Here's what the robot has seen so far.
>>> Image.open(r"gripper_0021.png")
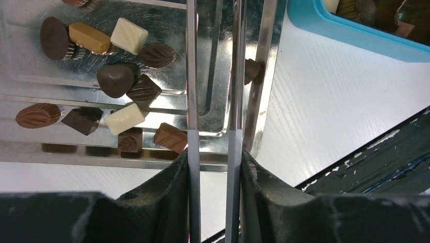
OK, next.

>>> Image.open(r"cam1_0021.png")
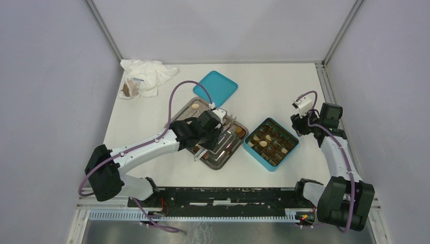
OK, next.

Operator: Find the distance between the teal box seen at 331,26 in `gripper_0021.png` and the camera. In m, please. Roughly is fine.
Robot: 0.20 m
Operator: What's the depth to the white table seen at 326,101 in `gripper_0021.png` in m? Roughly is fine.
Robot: 0.26 m
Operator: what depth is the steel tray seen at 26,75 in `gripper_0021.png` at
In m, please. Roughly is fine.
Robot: 0.22 m
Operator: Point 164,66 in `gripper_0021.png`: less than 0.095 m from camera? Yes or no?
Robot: no
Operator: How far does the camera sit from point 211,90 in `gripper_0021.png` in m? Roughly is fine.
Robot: 0.25 m
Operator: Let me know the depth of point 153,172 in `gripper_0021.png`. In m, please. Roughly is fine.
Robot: 0.26 m
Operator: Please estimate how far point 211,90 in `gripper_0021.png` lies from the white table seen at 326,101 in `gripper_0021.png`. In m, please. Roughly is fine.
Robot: 0.14 m
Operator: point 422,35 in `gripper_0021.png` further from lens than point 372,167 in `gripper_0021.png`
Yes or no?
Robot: no
